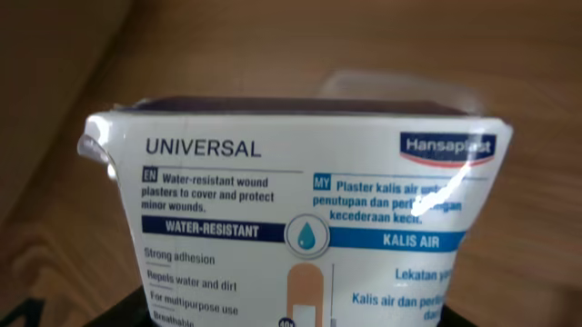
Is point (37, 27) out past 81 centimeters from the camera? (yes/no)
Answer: no
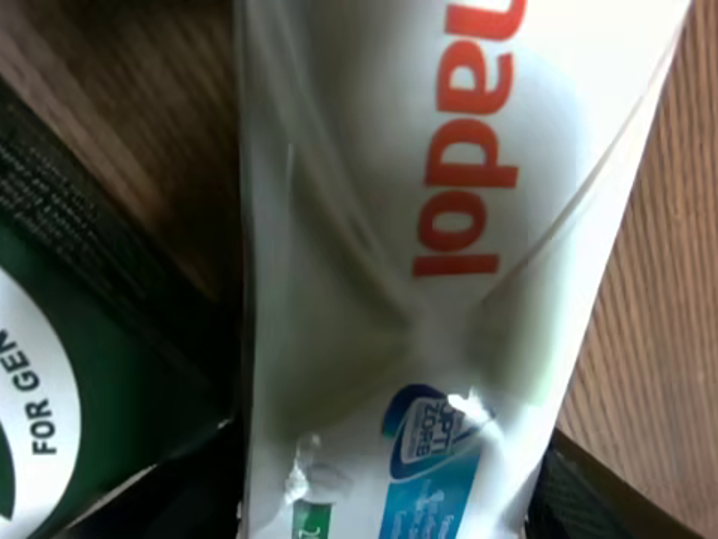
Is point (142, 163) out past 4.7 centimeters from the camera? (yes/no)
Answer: yes
